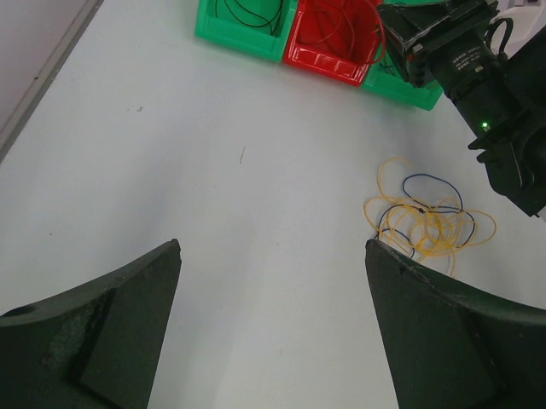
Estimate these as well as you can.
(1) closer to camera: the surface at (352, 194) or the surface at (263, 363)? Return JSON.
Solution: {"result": "surface at (263, 363)"}
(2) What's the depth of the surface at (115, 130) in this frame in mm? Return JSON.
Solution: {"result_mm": 399}
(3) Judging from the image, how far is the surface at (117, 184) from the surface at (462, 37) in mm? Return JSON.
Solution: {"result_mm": 415}
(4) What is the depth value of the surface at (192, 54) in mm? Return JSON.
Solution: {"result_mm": 455}
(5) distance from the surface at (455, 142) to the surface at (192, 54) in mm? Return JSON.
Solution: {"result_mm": 424}
